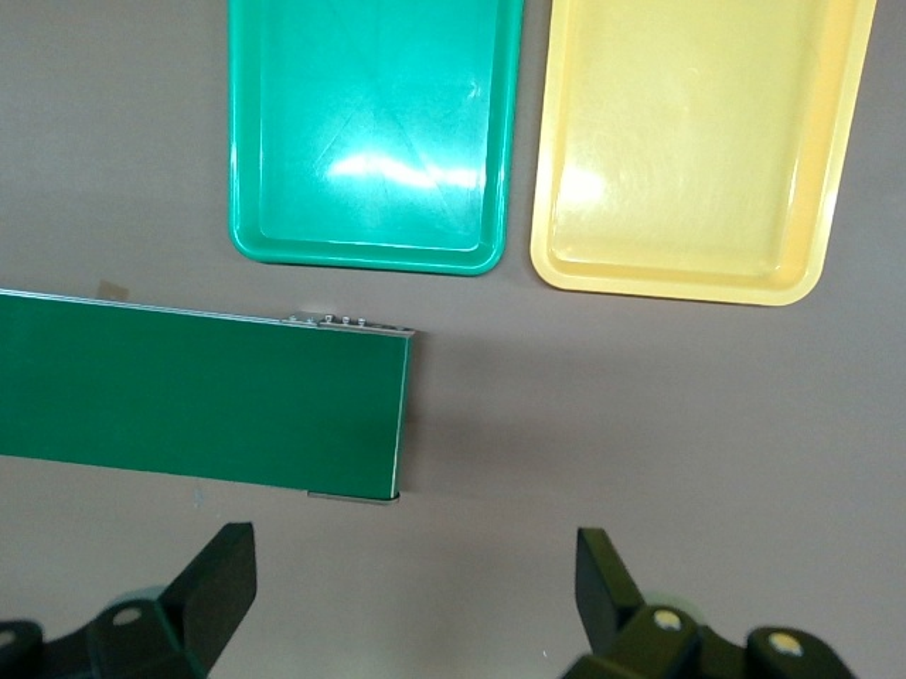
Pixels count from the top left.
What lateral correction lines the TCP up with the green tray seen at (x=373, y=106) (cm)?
left by 6.2 cm
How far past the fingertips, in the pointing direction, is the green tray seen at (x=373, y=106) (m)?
0.367 m
